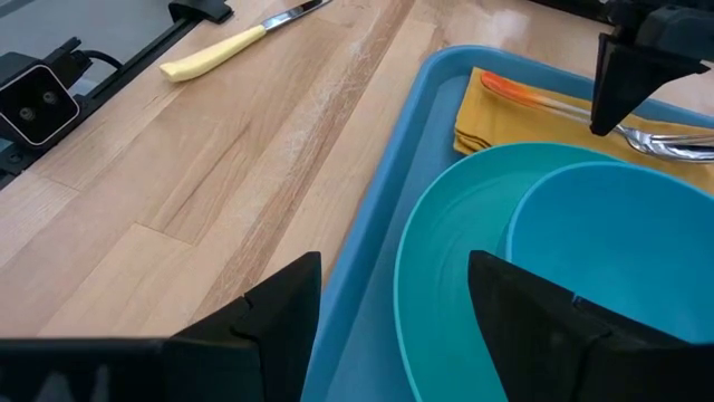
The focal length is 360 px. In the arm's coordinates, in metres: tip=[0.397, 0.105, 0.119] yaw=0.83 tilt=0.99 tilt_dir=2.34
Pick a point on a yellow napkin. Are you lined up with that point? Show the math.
Yellow napkin: pixel (497, 122)
Spot straight below the gripper: (355, 360)
Offset right in the picture: about 0.120 m
Offset up in the picture: about 0.194 m
Picture right, in the arm's axes = (cos(yaw), sin(yaw)) = (cos(0.83), sin(0.83)) = (0.675, 0.738)
Picture up, in the arm's axes = (-sin(yaw), cos(yaw)) = (-0.738, 0.675)
Move = offset right * picture right + offset up * picture up = 0.120 * (0.675, 0.738) + 0.194 * (-0.738, 0.675) = (-0.062, 0.220) m
Goal = tip + move = (0.397, 0.105) + (-0.062, 0.220) = (0.335, 0.325) m
Length of the move = sqrt((-0.062)^2 + 0.220^2) = 0.229 m
Lined up (within 0.02 m)? 0.229 >= 0.02, so no
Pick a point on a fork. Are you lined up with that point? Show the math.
Fork: pixel (685, 149)
Spot straight below the gripper: (355, 360)
Offset right in the picture: about 0.278 m
Offset up in the picture: about 0.170 m
Picture right, in the arm's axes = (cos(yaw), sin(yaw)) = (cos(0.83), sin(0.83)) = (0.675, 0.738)
Picture up, in the arm's axes = (-sin(yaw), cos(yaw)) = (-0.738, 0.675)
Move = offset right * picture right + offset up * picture up = 0.278 * (0.675, 0.738) + 0.170 * (-0.738, 0.675) = (0.062, 0.320) m
Goal = tip + move = (0.397, 0.105) + (0.062, 0.320) = (0.459, 0.425) m
Length of the move = sqrt(0.062^2 + 0.320^2) = 0.326 m
Lined up (within 0.02 m)? 0.326 >= 0.02, so no
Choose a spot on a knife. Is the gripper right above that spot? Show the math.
Knife: pixel (190, 67)
Spot straight below the gripper: (355, 360)
Offset right in the picture: about -0.145 m
Offset up in the picture: about 0.224 m
Picture right, in the arm's axes = (cos(yaw), sin(yaw)) = (cos(0.83), sin(0.83)) = (0.675, 0.738)
Picture up, in the arm's axes = (-sin(yaw), cos(yaw)) = (-0.738, 0.675)
Move = offset right * picture right + offset up * picture up = -0.145 * (0.675, 0.738) + 0.224 * (-0.738, 0.675) = (-0.263, 0.044) m
Goal = tip + move = (0.397, 0.105) + (-0.263, 0.044) = (0.134, 0.149) m
Length of the move = sqrt((-0.263)^2 + 0.044^2) = 0.267 m
Lined up (within 0.02 m)? 0.267 >= 0.02, so no
